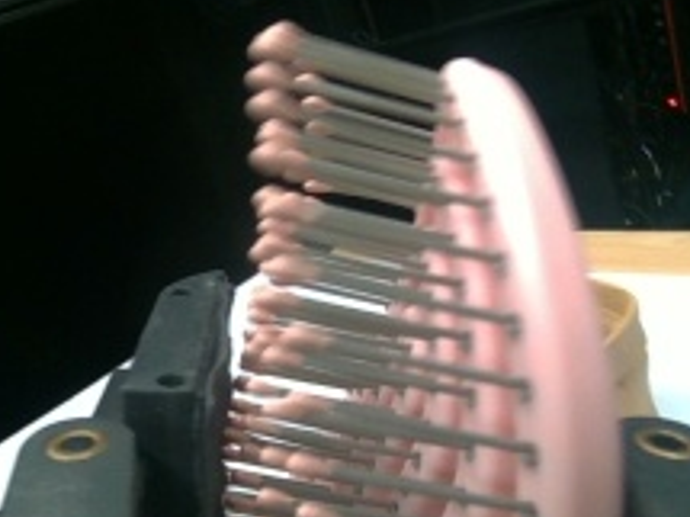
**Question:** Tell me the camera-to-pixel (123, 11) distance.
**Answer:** 1.21 m.

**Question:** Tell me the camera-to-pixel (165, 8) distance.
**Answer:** 1.27 m.

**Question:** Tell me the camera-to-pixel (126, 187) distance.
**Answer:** 1.24 m.

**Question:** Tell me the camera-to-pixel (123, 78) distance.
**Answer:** 1.22 m.

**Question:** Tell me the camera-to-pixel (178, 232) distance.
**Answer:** 1.31 m.

